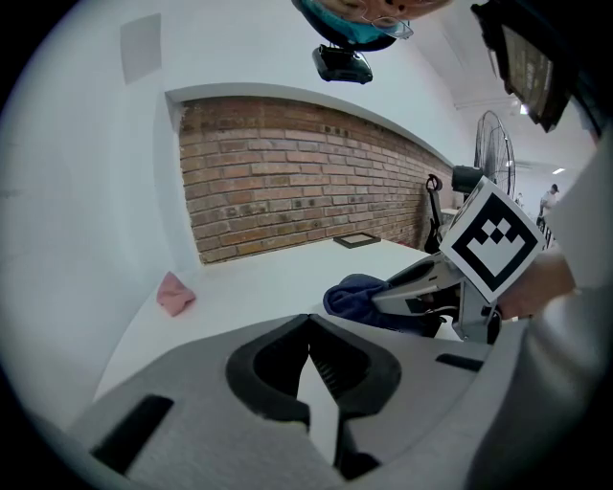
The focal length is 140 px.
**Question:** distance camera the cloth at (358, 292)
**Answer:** 191 millimeters

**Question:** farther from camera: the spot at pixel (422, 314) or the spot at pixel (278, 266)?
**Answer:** the spot at pixel (278, 266)

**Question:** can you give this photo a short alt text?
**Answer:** gripper view of a white table with cloths

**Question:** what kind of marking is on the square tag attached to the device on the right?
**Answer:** it has a blocky black and white pattern, like a fiducial marker.

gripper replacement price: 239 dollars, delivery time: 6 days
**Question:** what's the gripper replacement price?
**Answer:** 239 dollars

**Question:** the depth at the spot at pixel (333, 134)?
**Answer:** 692 millimeters

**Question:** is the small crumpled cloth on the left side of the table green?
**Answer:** no, the small crumpled cloth on the left is pink.

